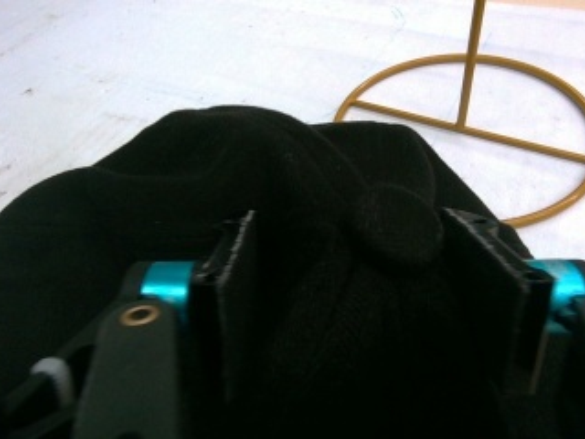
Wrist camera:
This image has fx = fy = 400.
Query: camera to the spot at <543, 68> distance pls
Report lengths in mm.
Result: 265
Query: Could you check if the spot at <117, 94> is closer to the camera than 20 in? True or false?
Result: True.
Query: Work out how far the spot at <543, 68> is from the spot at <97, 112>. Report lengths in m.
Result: 0.342
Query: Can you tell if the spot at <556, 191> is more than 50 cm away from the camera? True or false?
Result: False.
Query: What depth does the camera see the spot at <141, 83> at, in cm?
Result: 35.2
